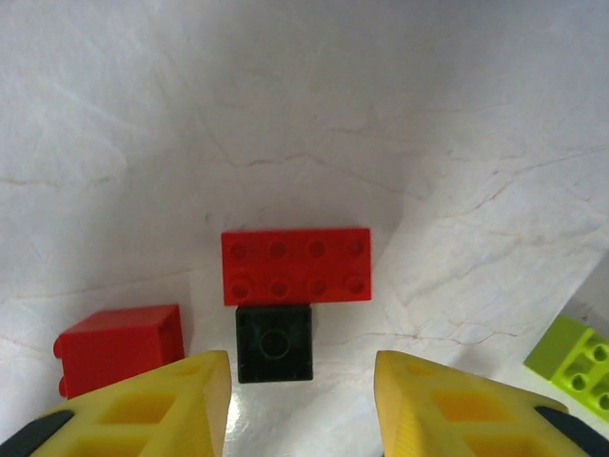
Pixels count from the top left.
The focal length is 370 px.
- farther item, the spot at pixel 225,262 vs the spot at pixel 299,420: The spot at pixel 299,420.
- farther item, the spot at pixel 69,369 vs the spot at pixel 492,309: The spot at pixel 492,309.
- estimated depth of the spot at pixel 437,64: 175 mm.
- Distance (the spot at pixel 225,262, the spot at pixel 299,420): 89 mm.
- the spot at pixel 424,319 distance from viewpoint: 183 mm.
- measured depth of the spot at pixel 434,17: 174 mm.
